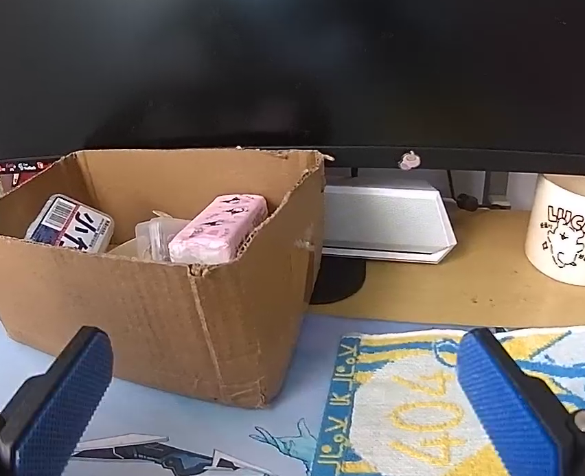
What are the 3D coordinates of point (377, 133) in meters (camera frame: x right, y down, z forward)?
(0.064, -0.078, 0.308)

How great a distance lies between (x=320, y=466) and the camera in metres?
0.197

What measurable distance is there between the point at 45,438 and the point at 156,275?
120mm

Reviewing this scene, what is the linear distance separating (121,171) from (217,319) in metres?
0.221

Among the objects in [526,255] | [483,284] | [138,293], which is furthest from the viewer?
[526,255]

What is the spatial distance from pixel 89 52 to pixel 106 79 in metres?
0.028

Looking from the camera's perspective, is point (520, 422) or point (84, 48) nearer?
point (520, 422)

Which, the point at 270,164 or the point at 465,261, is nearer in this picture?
the point at 270,164

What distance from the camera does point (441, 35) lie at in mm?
257

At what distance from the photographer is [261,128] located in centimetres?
32.1

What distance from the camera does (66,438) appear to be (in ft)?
0.249

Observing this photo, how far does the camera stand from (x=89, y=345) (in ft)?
0.309

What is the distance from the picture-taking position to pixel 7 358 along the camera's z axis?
0.876 ft

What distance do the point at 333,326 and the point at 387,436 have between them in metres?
0.101

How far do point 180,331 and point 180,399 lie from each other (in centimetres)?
6.9

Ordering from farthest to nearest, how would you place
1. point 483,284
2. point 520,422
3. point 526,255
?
point 526,255 > point 483,284 > point 520,422

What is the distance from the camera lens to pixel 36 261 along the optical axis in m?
0.208

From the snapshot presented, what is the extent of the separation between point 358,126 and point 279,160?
64 millimetres

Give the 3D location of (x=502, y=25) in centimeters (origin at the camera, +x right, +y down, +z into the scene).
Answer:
(14.9, -14.6, 24.2)

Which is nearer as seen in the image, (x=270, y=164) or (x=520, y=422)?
(x=520, y=422)

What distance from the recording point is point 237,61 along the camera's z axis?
11.51 inches

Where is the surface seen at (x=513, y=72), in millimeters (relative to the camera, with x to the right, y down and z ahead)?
(162, -118, 260)

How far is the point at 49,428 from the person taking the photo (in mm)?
69
